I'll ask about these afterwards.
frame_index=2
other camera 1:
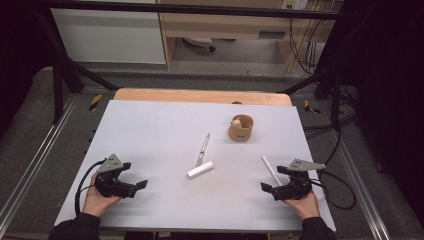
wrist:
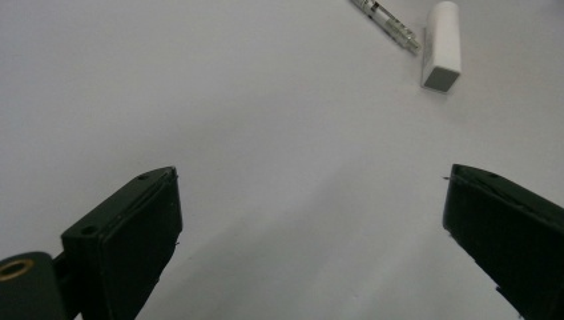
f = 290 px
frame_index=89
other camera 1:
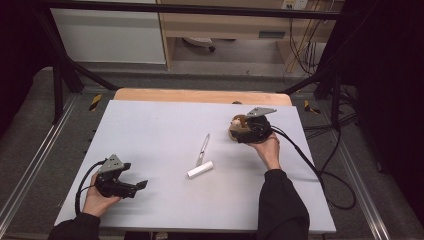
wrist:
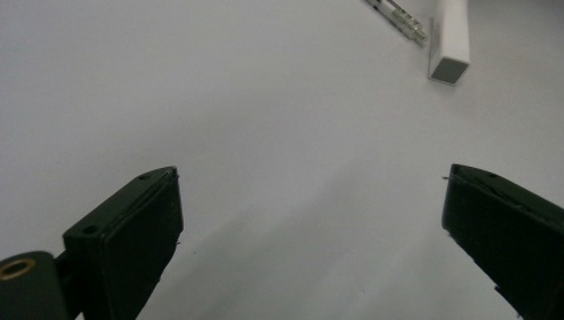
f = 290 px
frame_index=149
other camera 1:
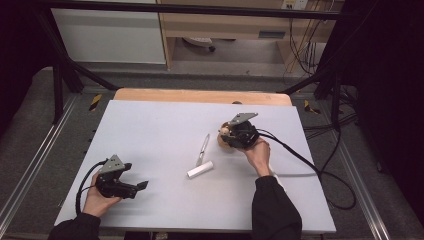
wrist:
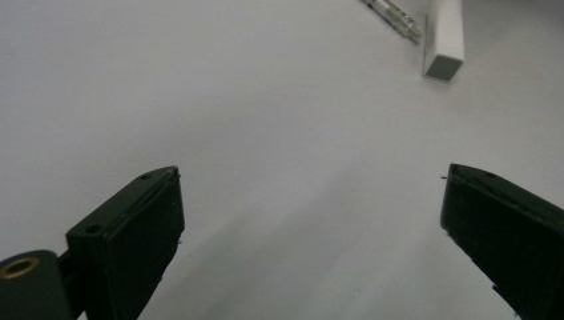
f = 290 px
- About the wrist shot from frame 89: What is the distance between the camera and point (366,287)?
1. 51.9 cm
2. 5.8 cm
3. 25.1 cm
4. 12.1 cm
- 4
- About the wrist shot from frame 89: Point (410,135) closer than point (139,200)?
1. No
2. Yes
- 1
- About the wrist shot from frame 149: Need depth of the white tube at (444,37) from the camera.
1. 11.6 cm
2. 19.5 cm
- 2
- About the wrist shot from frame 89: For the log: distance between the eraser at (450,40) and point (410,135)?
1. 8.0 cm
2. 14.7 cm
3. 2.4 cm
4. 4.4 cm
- 1
